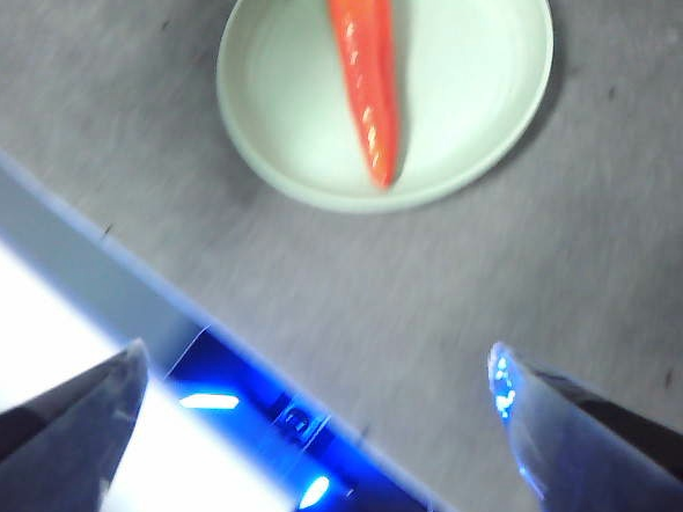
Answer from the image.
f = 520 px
- A person stands in front of the camera, facing it. Which of their hands, right or left, is nearer to the plate at (472, 39)?
= left
- Suppose a robot drags the plate at (472, 39) a little to the left. Relative to the image, is that away from the centre or toward the centre?
= toward the centre
